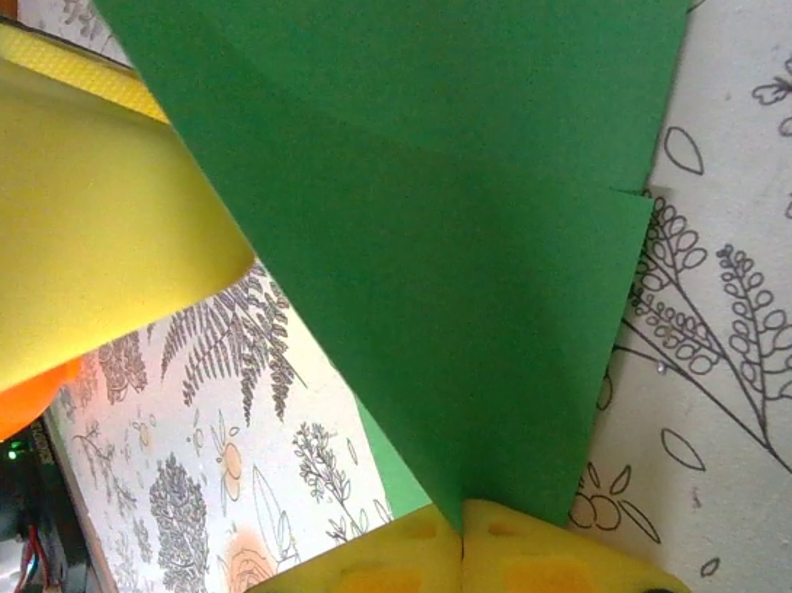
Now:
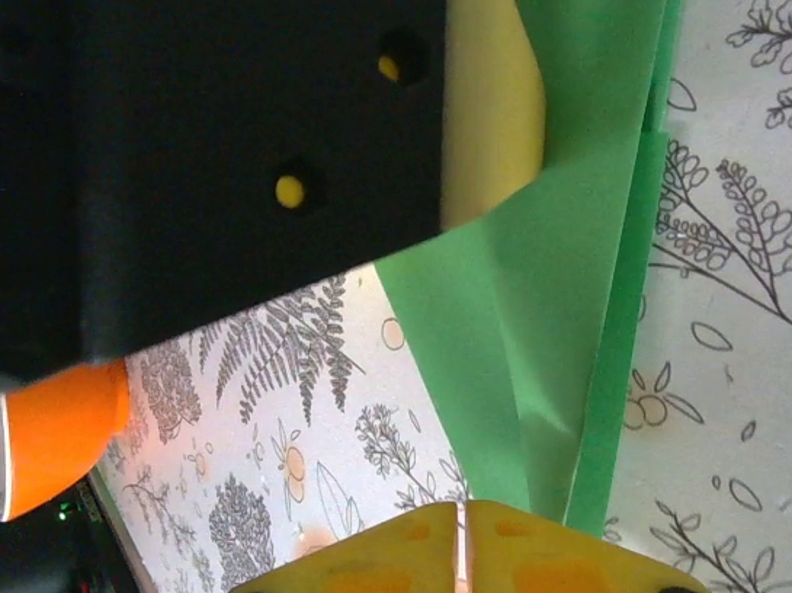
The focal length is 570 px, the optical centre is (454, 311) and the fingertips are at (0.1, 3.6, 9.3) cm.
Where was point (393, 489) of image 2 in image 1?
[325, 515]
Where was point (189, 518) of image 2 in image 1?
[132, 485]
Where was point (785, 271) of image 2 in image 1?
[781, 397]
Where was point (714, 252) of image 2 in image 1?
[700, 353]
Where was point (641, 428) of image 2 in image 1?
[589, 528]
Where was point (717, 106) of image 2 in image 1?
[729, 175]
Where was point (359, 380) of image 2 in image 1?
[300, 392]
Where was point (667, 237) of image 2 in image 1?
[647, 322]
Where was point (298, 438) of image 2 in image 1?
[237, 435]
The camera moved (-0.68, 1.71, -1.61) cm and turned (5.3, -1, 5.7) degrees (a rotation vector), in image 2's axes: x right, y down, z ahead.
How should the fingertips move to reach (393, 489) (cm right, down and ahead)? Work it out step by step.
Same point in image 1: (325, 515)
Lens distortion: small
Corrected for the turn = (325, 515) rotated by (-5.3, 1, -5.7) degrees = (355, 588)
Parallax in y = 588 - 489 = 99 px
Pixels from centre = 588 - 311 = 277 px
Depth = (focal length * move down - pixels from centre * move ahead) / parallax = (570 * 1.71 - 277 * (-1.61)) / 99 = (974.7 - (-445.97)) / 99 = 1420.67 / 99 = 14.4 cm
Right of the camera = (x - centre x) * depth / focal length = (393 - 454) * 14.4 / 570 = -1.5 cm
Down from the camera = (y - centre y) * depth / focal length = (489 - 311) * 14.4 / 570 = 4.5 cm
From the fingertips = (right, down, depth) - fingertips = (-1.5, 4.5, 14.4) - (0.1, 3.6, 9.3) = (-1.6, 0.9, 5.1) cm
Would the fingertips close on that exact spot? no
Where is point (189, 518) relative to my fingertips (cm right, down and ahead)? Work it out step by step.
Same point in image 1: (132, 485)
Lens distortion: small
Corrected for the turn = (132, 485) rotated by (-5.3, 1, -5.7) degrees = (156, 574)
Parallax in y = 574 - 518 = 56 px
Pixels from centre = 574 - 311 = 263 px
Depth = (focal length * move down - pixels from centre * move ahead) / parallax = (570 * 1.71 - 263 * (-1.61)) / 56 = (974.7 - (-423.43)) / 56 = 1398.13 / 56 = 25.0 cm
Right of the camera ~ -11.8 cm
Down from the camera ~ 9.2 cm
From the fingertips = (right, down, depth) - fingertips = (-11.8, 9.2, 25.0) - (0.1, 3.6, 9.3) = (-11.9, 5.6, 15.7) cm
Would the fingertips close on that exact spot? no
